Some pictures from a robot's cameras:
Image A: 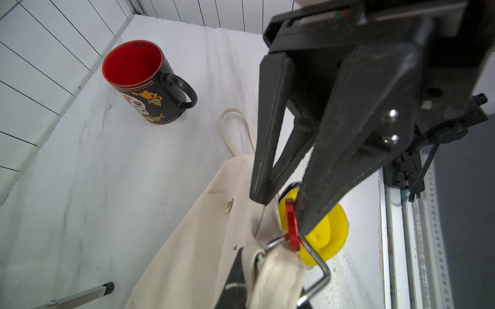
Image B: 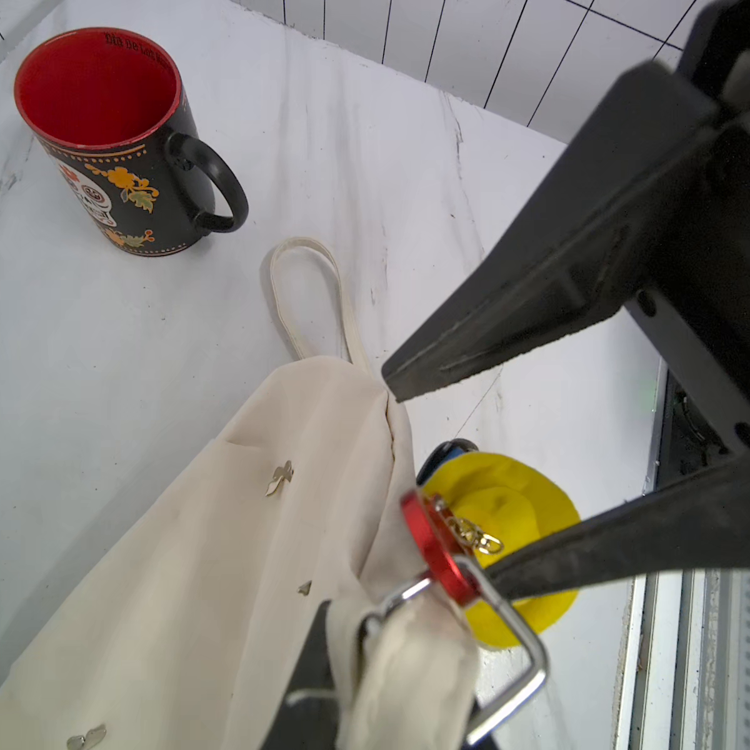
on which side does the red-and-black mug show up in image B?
left
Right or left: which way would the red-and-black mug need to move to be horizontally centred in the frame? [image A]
right
